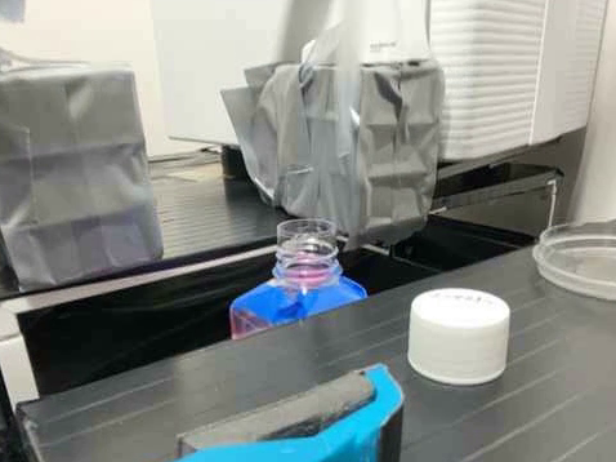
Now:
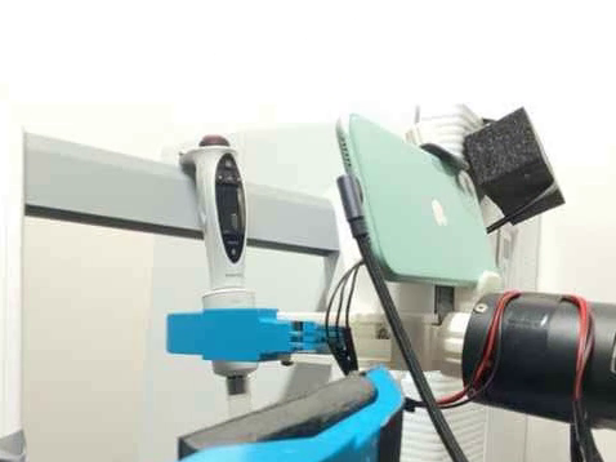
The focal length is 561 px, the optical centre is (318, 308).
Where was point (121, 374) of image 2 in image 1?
[149, 56]
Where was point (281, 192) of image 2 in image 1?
out of view
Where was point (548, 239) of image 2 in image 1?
out of view
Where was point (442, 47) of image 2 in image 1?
out of view
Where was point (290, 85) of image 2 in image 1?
out of view
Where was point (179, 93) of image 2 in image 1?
out of view
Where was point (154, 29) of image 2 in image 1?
out of view
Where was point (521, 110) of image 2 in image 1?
out of view
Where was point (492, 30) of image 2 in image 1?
out of view
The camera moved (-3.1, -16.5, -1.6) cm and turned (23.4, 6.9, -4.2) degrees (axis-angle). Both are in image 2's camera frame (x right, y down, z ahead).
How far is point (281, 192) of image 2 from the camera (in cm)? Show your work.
Same point in image 1: out of view, so can't triangulate
Depth by eye ≈ 47.3 cm
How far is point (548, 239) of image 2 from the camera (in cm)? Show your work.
Same point in image 1: out of view, so can't triangulate
Depth by eye ≈ 76.3 cm
